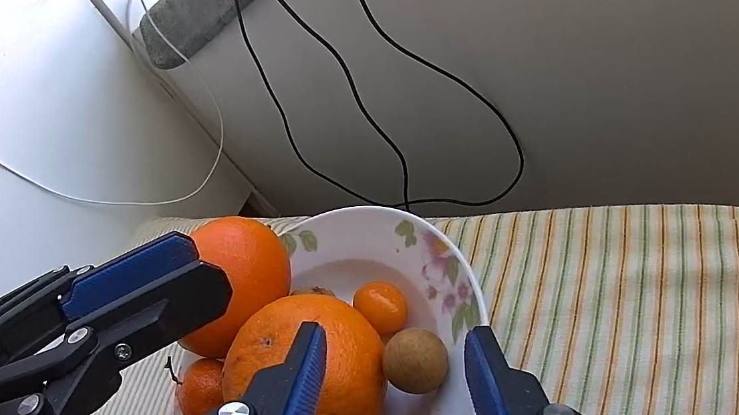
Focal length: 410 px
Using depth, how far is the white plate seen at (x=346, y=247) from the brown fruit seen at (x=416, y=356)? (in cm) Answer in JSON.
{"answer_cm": 9}
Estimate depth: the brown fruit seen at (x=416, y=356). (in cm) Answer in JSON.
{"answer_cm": 14}
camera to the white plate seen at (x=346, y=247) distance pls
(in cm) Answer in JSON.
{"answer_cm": 22}
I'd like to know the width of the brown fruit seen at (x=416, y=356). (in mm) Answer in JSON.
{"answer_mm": 24}
